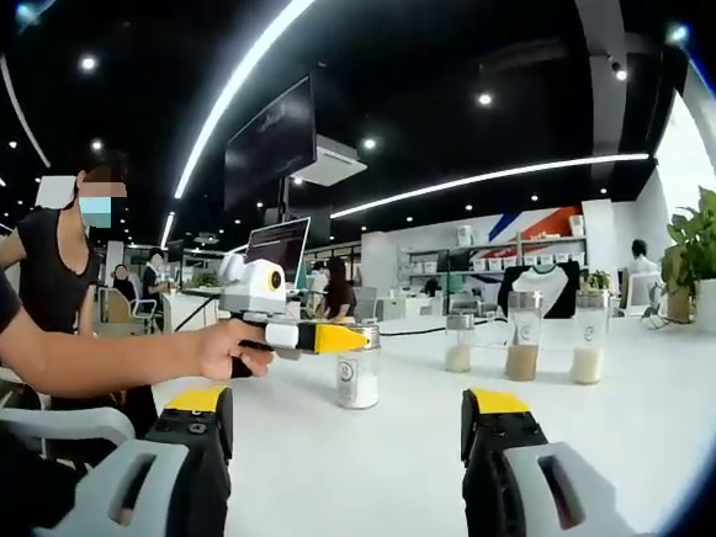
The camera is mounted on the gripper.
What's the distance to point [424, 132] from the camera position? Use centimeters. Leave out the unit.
311.5
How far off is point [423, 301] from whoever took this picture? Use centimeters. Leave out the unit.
382.0
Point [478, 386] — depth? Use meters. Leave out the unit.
0.286
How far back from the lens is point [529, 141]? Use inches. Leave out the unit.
111.4
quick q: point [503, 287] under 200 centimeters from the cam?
Yes.
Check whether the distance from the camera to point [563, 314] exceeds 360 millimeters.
Yes.
